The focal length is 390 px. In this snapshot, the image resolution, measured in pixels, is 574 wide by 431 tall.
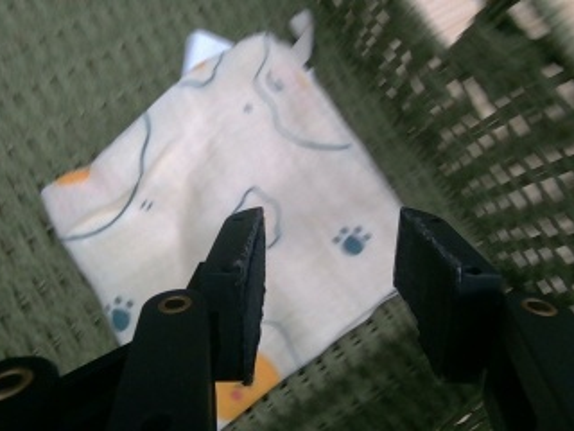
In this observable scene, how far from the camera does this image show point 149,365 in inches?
2.19

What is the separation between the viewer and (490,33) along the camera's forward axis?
0.420 feet

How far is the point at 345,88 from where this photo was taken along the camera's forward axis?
22.3 centimetres

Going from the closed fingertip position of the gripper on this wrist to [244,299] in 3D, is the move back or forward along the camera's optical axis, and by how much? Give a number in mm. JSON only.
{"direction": "back", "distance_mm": 35}

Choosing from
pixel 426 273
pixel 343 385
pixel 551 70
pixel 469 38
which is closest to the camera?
pixel 426 273

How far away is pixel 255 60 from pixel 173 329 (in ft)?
0.557

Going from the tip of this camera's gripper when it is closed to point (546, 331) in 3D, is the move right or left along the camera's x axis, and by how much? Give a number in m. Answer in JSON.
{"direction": "right", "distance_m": 0.028}

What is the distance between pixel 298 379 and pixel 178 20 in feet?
0.682

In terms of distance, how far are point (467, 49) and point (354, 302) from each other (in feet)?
0.394

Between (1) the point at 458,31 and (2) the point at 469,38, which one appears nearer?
(2) the point at 469,38

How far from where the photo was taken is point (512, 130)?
146mm

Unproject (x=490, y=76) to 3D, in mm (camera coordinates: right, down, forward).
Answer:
(75, -51, 140)

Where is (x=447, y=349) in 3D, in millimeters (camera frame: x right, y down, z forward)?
(31, 26, 75)

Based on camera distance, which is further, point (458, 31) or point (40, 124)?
point (458, 31)

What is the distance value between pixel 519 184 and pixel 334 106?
0.345 feet

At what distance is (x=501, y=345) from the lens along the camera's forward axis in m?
0.069

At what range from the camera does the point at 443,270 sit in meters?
0.076

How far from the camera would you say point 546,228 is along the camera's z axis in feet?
0.518

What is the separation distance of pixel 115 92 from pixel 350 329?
0.178 metres

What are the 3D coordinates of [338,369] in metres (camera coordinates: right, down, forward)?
(0.026, 0.078, 0.197)

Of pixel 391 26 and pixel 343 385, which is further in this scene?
pixel 343 385

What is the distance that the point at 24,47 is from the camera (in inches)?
8.50

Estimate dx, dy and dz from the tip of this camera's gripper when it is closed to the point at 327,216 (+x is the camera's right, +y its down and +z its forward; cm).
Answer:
(0.8, -0.7, 8.3)

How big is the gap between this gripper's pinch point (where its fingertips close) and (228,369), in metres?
0.049

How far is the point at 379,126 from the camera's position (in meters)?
0.220

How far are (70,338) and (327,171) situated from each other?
151 millimetres

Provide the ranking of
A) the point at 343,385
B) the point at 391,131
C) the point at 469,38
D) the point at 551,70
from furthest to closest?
the point at 391,131
the point at 343,385
the point at 469,38
the point at 551,70
